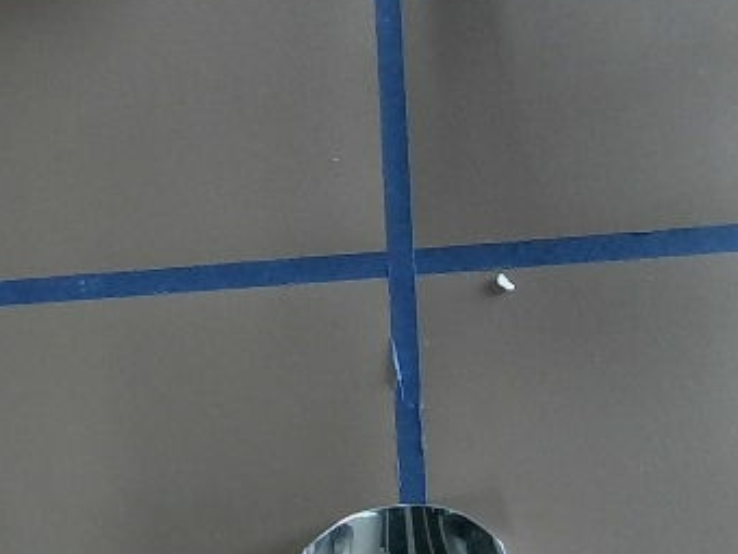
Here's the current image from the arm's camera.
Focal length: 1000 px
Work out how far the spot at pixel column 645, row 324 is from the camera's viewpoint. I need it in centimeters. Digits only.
36.0

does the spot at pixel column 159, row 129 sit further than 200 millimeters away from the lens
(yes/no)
Yes.

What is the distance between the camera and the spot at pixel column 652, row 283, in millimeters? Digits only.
363

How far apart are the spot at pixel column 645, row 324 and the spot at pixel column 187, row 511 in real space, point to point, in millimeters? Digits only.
182

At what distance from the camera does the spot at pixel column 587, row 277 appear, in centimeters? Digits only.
36.6

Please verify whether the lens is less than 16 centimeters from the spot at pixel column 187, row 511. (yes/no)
No.

